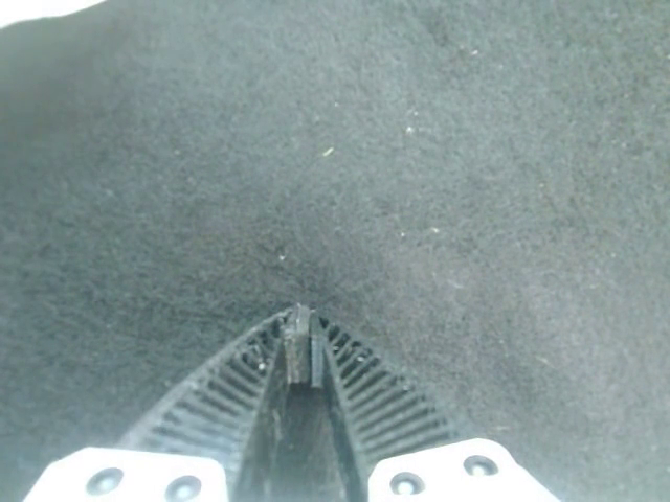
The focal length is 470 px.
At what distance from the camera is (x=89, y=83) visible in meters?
0.128

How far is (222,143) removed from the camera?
0.130 metres

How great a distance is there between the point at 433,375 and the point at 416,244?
0.037m

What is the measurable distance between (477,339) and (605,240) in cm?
4.6

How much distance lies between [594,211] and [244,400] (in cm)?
10.6

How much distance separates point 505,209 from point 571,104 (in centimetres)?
3.5

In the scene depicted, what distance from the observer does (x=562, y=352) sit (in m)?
0.133

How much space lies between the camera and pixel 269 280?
0.429ft

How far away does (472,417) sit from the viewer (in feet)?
0.432

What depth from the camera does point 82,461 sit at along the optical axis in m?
0.077

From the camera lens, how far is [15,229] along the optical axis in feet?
0.423

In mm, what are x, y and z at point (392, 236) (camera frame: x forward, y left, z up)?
(131, -13, 4)

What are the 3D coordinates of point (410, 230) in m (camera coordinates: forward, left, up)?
(0.132, -0.018, 0.006)

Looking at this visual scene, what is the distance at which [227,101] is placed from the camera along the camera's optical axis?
13.0cm

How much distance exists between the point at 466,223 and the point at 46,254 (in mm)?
116

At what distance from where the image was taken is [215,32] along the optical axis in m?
0.129

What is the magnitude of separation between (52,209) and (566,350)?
0.483ft

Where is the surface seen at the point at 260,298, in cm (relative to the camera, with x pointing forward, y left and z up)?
(13.1, 2.4, -1.3)
